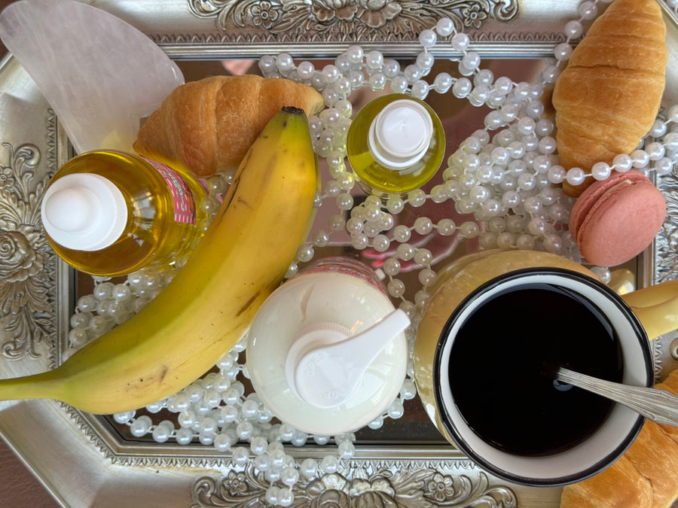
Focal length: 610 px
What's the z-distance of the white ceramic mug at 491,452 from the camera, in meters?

Approximately 0.235 m.

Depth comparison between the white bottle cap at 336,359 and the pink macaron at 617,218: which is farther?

The pink macaron.

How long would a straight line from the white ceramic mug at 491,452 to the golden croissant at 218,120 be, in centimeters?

Approximately 18.9 cm.

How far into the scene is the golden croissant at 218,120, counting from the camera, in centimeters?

Approximately 28.9 cm.

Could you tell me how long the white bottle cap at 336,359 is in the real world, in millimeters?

Approximately 48 mm.

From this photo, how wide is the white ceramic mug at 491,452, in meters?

Approximately 0.084 m.

